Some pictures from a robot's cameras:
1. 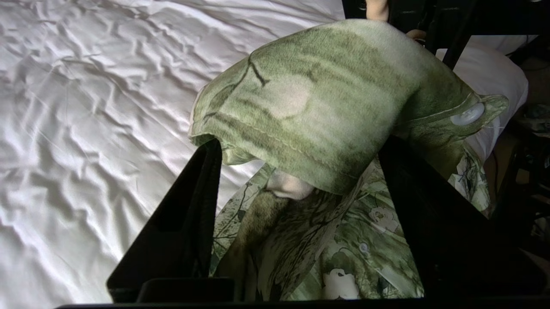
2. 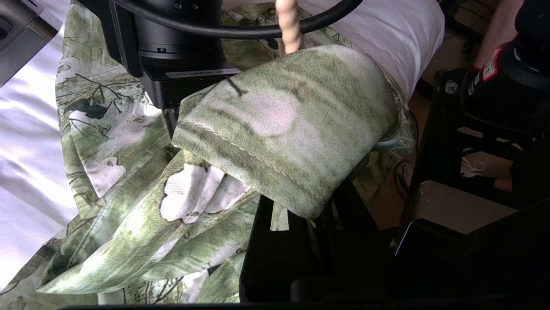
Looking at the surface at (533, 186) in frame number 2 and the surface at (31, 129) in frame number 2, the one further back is the surface at (533, 186) in frame number 2.
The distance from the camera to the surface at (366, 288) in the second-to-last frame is 35.4 cm.
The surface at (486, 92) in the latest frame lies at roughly 34.1 cm from the camera.
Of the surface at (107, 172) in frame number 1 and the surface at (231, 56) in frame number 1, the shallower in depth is the surface at (107, 172) in frame number 1.
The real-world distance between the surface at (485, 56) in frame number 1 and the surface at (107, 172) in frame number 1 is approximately 71.7 cm.
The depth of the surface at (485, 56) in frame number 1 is 54.6 cm.
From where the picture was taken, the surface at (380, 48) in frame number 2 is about 39.3 cm away.
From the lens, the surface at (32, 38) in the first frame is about 53.9 cm away.
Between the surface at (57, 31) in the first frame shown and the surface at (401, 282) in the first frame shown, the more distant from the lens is the surface at (57, 31) in the first frame shown.
